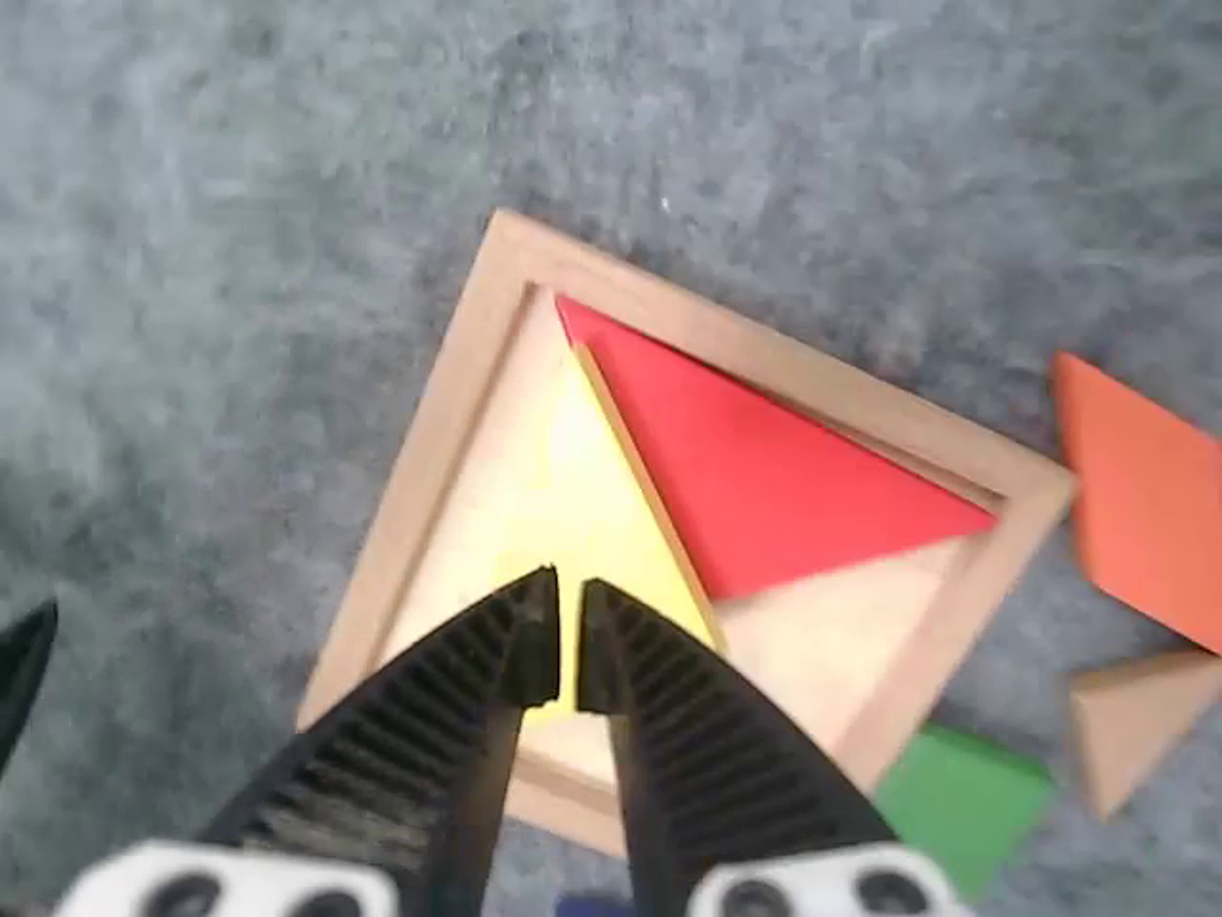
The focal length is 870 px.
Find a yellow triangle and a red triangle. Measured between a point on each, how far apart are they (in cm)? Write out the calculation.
Yellow triangle: pixel (554, 478), depth ≈ 16.6 cm
Red triangle: pixel (764, 469), depth ≈ 17.0 cm
Offset in the image plane ≈ 4.1 cm
Depth offset = 17.0 - 16.6 = 0.4 cm
Straight-line distance = sqrt(offset in the image plane^2 + depth offset^2) = sqrt(4.1^2 + 0.4^2) = 4.1 cm
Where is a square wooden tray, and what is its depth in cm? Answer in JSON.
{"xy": [424, 459], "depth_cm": 17.8}
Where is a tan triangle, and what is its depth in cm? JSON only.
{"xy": [1142, 726], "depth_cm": 18.8}
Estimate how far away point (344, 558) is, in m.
0.192
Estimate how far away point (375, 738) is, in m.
0.090
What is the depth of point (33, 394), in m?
0.187
